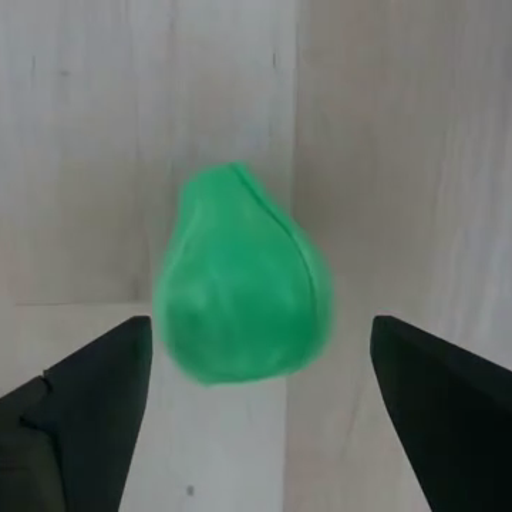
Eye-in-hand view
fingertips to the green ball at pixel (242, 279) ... 0.6 inches
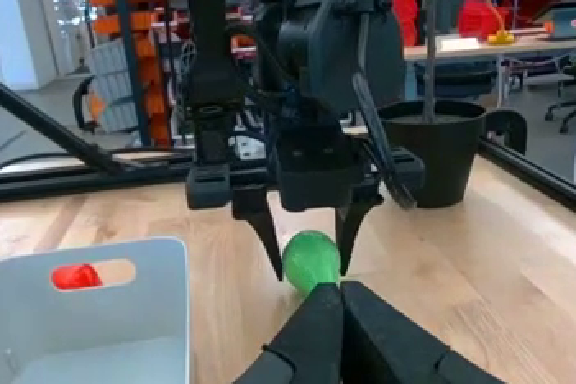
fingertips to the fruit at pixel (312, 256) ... 12.3 inches
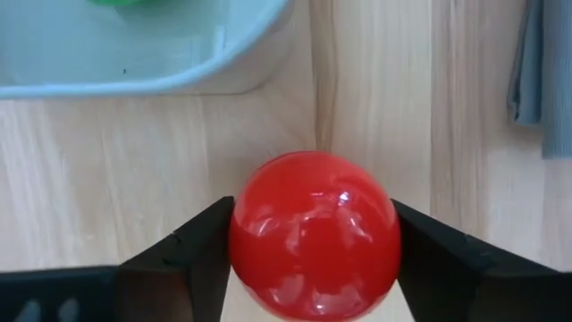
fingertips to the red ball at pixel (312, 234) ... 1.3 inches
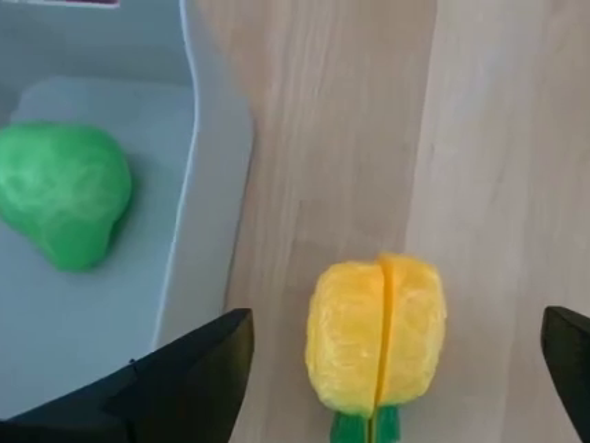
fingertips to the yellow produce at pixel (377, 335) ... 1.2 inches
